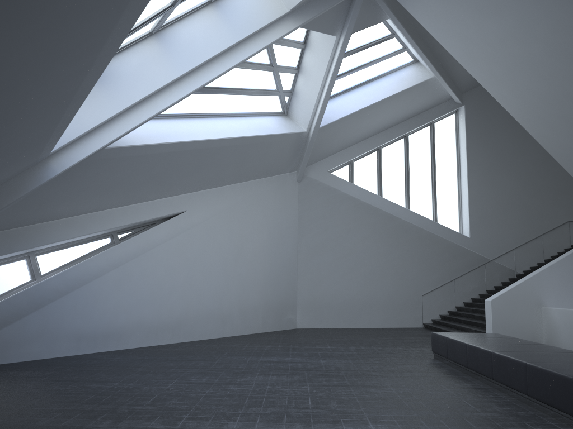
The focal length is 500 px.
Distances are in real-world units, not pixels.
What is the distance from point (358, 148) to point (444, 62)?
460 cm

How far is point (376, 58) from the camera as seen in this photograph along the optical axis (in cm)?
1837

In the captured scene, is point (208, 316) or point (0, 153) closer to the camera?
point (0, 153)

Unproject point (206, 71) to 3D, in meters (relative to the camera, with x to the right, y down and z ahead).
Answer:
(-1.78, -3.18, 11.03)

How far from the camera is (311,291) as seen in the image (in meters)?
18.8

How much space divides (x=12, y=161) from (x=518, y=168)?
810 inches

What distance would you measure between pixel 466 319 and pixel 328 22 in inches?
433

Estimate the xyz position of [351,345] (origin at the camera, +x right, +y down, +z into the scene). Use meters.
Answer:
(1.75, 3.53, 13.35)

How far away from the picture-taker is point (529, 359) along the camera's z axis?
7.04 m

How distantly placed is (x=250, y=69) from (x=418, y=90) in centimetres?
820

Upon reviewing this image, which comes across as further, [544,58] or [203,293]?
[203,293]

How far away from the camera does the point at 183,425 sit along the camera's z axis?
550 centimetres

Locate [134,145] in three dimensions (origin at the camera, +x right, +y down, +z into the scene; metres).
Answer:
(-3.46, -1.57, 11.27)

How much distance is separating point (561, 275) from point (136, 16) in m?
14.1

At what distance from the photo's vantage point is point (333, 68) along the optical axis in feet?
50.0

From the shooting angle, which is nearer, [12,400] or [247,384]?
[12,400]

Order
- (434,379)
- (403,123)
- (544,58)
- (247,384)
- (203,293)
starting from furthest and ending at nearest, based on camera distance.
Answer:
(403,123), (203,293), (544,58), (434,379), (247,384)

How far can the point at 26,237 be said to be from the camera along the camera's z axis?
10402 millimetres

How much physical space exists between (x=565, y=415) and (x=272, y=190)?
12952 mm

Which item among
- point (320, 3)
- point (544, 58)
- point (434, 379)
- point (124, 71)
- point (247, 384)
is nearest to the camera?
point (247, 384)

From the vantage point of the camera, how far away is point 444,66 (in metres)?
19.3

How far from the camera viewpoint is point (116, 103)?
997 cm

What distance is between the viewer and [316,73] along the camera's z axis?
15.8m
